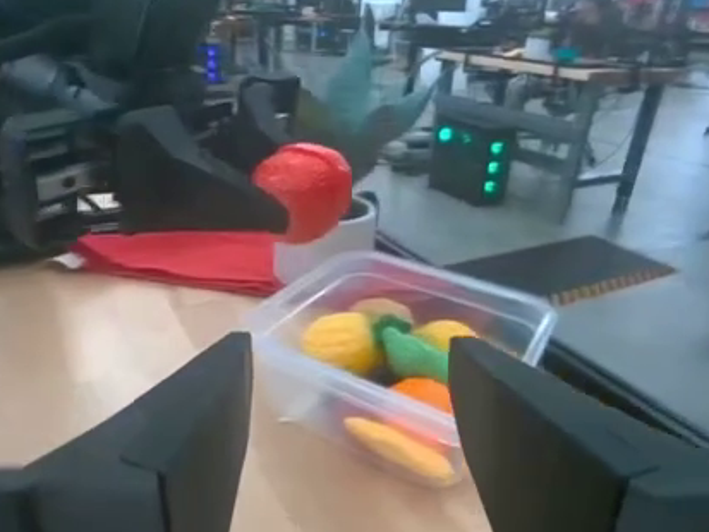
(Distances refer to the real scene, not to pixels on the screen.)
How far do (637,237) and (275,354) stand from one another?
3263mm

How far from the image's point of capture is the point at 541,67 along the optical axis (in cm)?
320.5

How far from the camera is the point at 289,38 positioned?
517.9cm

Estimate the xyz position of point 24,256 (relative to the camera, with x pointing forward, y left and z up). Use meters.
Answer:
(0.544, 0.343, 0.010)

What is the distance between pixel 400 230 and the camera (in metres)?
3.048

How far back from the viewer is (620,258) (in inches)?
114.31

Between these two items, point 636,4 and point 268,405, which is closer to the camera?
point 268,405

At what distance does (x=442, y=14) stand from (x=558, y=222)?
5.836 feet

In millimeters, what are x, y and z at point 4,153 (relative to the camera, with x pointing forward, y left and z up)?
(209, 140, 45)

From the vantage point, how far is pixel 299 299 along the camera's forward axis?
0.402 m

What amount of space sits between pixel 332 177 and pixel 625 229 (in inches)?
133.70

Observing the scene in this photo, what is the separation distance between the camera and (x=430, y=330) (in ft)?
1.384

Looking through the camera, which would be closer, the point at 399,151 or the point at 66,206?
the point at 66,206

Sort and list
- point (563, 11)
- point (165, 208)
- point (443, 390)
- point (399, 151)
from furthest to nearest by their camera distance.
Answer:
point (399, 151) > point (563, 11) > point (443, 390) > point (165, 208)

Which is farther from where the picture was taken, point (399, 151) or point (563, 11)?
point (399, 151)

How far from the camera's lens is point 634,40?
3328mm

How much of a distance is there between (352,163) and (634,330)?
6.905ft

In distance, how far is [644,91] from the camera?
11.265ft

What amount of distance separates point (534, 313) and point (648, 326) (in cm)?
215.9

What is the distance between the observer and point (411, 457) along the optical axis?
325mm

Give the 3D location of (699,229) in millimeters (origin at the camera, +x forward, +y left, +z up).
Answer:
(3361, -1941, 208)

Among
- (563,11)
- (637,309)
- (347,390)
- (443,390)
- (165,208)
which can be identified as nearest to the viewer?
(165,208)

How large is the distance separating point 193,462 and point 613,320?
2.506 metres
